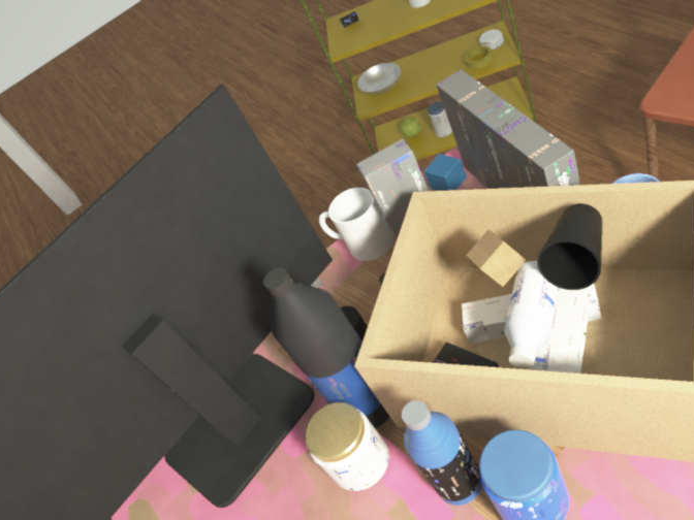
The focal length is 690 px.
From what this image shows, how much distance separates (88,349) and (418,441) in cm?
41.3

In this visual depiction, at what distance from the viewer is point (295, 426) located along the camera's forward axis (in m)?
1.045

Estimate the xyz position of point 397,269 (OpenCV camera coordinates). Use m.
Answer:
(0.069, 0.013, 0.941)

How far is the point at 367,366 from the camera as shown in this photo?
2.794 feet

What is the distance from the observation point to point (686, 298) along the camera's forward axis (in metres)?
0.927

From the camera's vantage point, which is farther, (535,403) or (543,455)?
(535,403)

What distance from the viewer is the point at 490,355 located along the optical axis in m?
0.990

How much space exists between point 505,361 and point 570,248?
0.189 m

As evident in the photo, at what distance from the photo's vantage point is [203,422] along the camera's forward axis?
3.627ft

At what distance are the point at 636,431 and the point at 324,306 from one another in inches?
15.46

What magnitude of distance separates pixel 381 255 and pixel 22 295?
60.1 cm

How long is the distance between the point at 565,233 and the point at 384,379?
0.289m

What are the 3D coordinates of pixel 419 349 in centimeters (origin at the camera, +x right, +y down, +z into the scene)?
(10.9, 13.3, 101.5)

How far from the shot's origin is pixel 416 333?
1.004 metres

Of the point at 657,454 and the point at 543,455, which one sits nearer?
the point at 543,455

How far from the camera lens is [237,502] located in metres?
1.000

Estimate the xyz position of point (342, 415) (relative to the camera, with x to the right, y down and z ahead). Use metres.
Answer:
(-0.006, 0.204, 0.901)

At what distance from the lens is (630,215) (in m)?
0.905

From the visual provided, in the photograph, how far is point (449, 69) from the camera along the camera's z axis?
8.270 feet

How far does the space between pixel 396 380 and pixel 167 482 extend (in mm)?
442
